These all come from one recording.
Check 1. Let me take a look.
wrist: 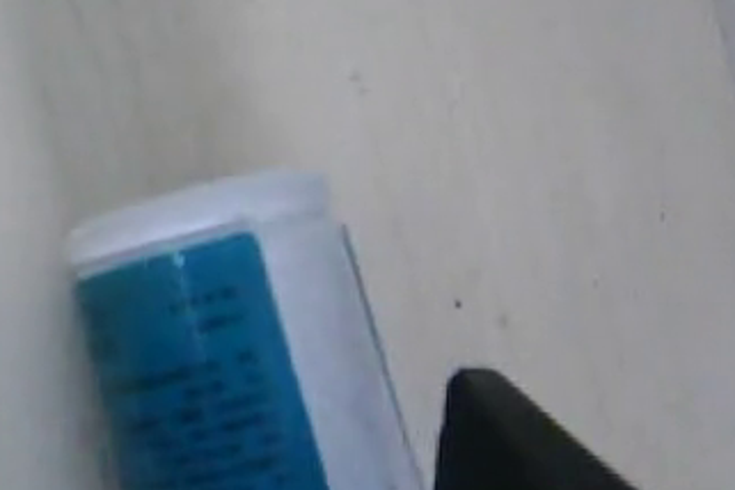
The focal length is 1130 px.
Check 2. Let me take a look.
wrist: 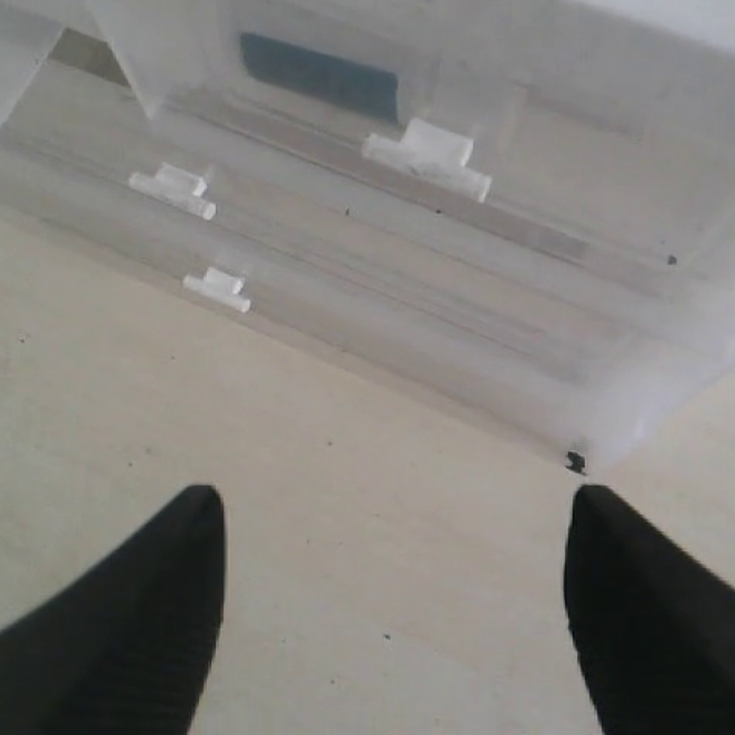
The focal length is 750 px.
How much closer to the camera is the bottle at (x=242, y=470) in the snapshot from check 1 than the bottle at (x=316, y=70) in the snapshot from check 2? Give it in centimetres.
4.3 centimetres
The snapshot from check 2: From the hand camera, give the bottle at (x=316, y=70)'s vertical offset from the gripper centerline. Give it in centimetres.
up: 6.8 centimetres
